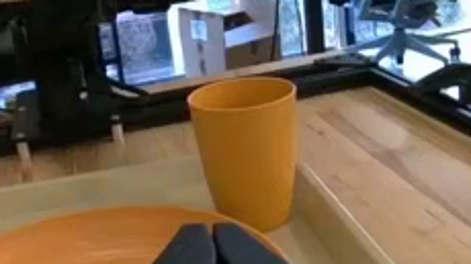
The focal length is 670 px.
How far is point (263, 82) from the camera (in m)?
0.519
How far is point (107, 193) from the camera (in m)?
0.598
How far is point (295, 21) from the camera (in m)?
3.137
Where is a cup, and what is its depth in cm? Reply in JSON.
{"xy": [230, 134], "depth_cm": 47.1}
